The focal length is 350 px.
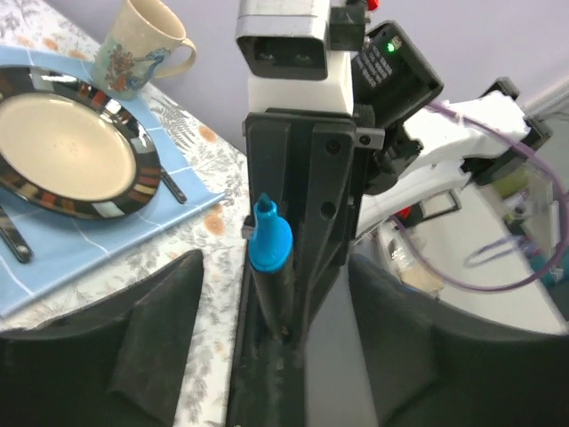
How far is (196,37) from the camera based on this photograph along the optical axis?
629 millimetres

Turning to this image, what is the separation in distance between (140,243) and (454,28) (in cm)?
61.7

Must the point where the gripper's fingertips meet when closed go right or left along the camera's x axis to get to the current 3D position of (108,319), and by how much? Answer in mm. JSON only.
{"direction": "left", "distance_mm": 35}

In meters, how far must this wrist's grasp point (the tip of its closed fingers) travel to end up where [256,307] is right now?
0.389

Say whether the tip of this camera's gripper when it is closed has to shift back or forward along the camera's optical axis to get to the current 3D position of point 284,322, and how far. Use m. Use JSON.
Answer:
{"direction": "forward", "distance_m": 0.026}

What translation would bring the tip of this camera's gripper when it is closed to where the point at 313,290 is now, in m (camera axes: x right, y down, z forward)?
(0.023, 0.026, 0.059)

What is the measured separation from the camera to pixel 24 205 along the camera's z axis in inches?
13.95

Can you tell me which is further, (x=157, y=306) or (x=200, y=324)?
(x=200, y=324)

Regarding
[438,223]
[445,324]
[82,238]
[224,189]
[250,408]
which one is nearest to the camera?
[445,324]

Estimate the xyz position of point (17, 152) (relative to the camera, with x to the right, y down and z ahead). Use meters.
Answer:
(-0.281, -0.069, 0.371)

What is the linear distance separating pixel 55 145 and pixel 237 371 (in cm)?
35.4

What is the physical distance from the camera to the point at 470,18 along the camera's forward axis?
58.2 cm

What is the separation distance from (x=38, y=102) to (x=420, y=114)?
1.455 feet

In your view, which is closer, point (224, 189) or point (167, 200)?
point (167, 200)

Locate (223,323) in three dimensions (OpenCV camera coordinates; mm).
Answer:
(-72, 142, 464)

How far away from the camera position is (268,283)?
14.8 cm

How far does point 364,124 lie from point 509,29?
556mm

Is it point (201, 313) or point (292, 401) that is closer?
point (201, 313)

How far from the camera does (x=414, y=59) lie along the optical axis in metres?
0.223

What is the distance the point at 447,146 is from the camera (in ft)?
1.172

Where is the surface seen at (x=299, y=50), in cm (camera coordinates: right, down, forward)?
(1.0, -7.7, 16.1)

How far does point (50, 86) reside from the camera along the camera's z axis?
0.437m

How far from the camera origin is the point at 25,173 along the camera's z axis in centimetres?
36.6

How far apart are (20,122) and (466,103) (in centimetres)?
50.5

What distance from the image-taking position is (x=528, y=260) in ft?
7.160

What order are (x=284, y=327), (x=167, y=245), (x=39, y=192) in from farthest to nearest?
(x=167, y=245) > (x=39, y=192) > (x=284, y=327)
